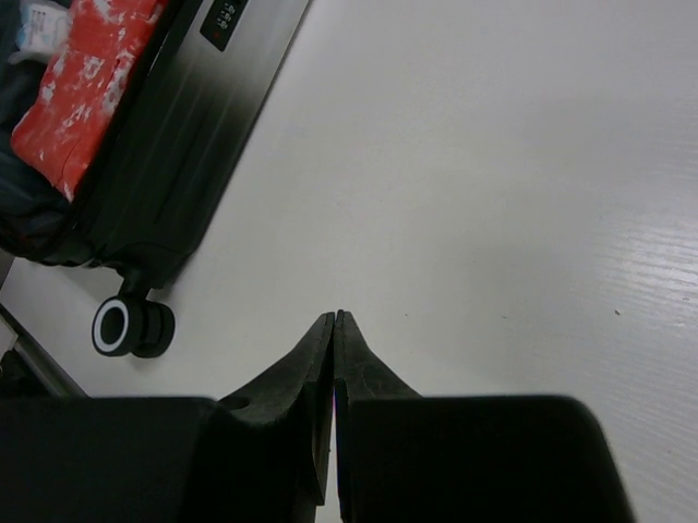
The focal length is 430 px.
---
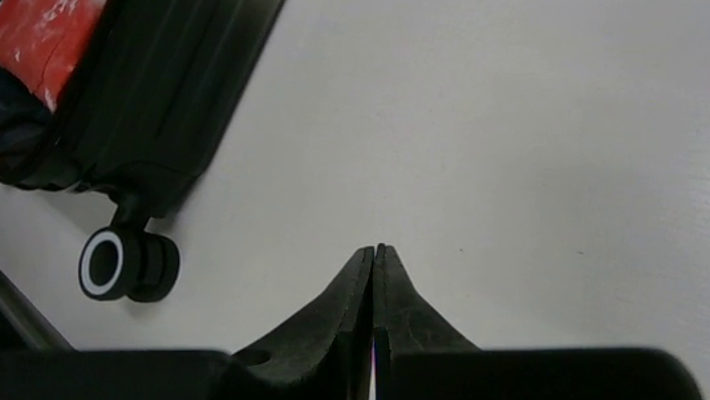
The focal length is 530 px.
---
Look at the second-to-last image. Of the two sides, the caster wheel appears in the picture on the left.
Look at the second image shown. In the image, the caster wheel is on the left.
